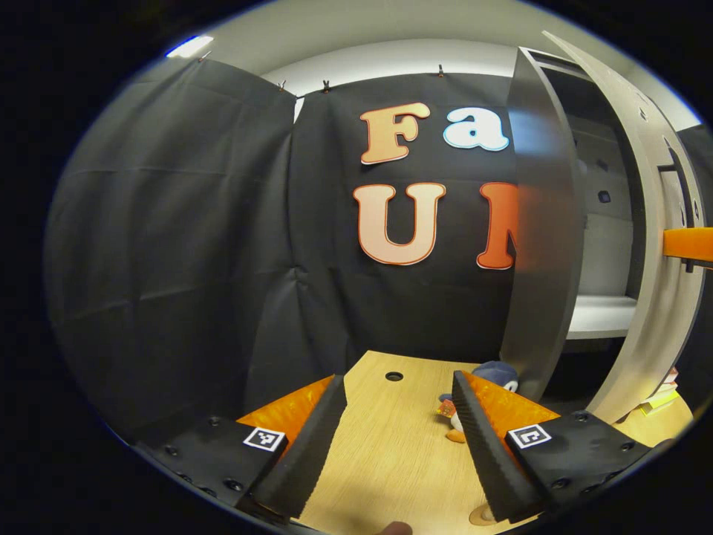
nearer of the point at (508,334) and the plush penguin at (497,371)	the plush penguin at (497,371)
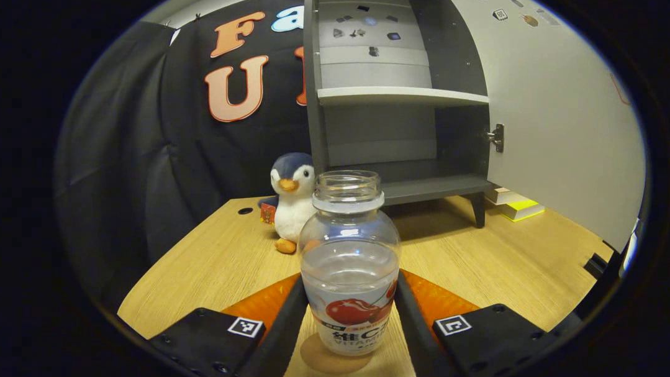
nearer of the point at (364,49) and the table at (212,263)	the table at (212,263)
